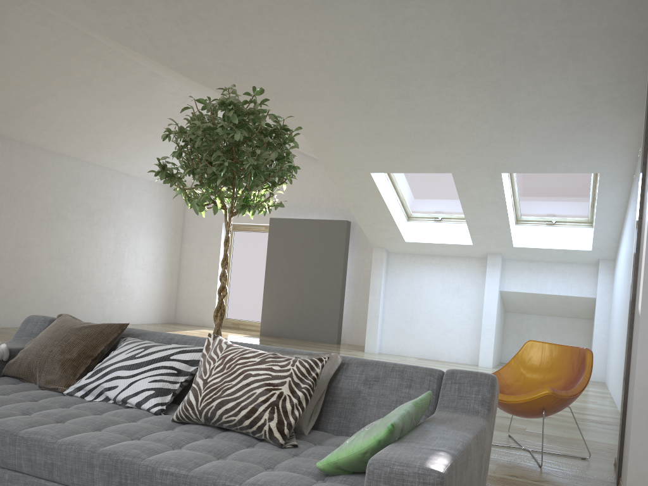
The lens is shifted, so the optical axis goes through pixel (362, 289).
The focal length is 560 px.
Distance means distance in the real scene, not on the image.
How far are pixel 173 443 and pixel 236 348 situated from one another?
1.45 ft

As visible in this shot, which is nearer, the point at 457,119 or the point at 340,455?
the point at 340,455

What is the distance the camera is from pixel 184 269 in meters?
11.8

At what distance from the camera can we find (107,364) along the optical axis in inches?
95.5

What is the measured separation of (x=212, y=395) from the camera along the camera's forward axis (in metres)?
2.05

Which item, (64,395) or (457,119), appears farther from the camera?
(457,119)

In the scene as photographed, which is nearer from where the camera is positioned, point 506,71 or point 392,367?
point 392,367

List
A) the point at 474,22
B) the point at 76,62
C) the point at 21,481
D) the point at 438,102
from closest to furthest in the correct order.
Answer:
the point at 21,481, the point at 474,22, the point at 438,102, the point at 76,62

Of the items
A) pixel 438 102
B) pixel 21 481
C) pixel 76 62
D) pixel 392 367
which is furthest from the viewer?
pixel 76 62

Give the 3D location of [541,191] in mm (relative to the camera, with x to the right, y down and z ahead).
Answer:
(2345, -1290, 7378)

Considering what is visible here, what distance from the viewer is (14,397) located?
2.32 meters

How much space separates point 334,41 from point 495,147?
208 cm

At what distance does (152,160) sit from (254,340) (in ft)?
12.3

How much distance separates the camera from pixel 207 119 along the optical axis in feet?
10.2

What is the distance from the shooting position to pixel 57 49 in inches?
262

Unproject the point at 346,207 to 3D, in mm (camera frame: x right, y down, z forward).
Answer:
(-306, -1535, 10470)

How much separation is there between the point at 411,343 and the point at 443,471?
768 centimetres

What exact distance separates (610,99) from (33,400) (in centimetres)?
508

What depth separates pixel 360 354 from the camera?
28.7 ft

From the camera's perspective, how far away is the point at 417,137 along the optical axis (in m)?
6.25

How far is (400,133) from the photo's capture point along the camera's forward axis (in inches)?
246

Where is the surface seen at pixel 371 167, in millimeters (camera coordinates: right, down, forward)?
(103, -1525, 7007)

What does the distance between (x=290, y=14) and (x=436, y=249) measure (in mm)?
4545
